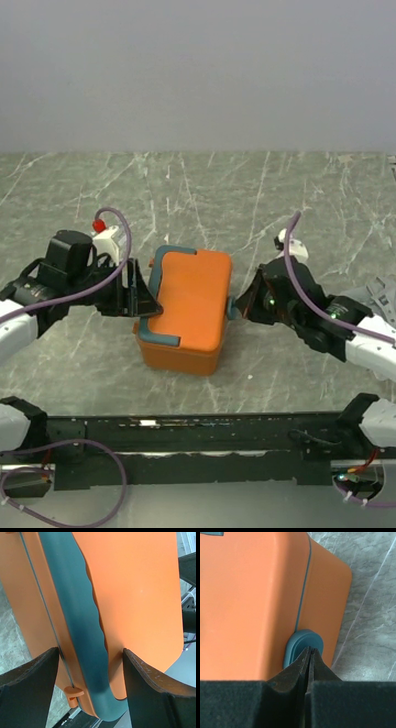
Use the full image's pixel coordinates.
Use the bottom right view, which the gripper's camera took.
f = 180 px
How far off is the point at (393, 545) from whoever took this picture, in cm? 21.4 centimeters
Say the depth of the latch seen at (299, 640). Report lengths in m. 0.155 meters
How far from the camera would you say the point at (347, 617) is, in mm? 258 millimeters
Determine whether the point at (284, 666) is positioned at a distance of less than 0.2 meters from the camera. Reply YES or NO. YES
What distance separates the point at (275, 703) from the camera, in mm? 43 millimeters
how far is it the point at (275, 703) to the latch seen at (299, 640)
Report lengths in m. 0.112 meters
